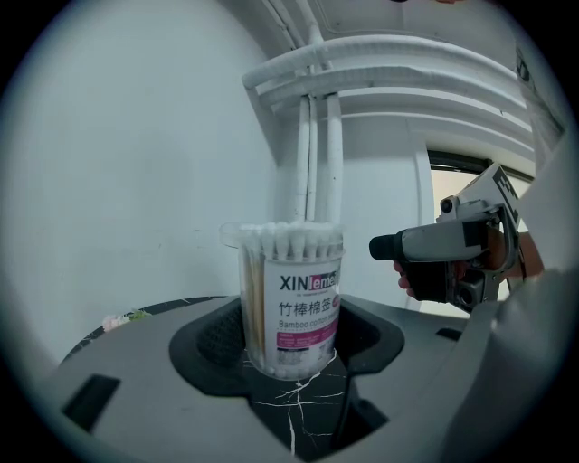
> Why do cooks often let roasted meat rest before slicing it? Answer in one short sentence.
Resting helps the meat keep more of its juices when it is cut.
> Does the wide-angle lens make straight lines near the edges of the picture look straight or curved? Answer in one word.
Curved
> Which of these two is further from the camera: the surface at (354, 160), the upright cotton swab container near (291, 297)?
The surface at (354, 160).
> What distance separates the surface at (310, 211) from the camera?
Approximately 30.6 inches.
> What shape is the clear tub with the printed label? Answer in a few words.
Round, like a cylinder
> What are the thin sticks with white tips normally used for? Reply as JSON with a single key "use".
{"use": "cleaning small areas or applying creams and makeup"}
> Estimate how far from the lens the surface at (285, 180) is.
Approximately 43.1 inches.
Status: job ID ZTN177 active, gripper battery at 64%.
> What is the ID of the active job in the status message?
The active job ID is ZTN177.
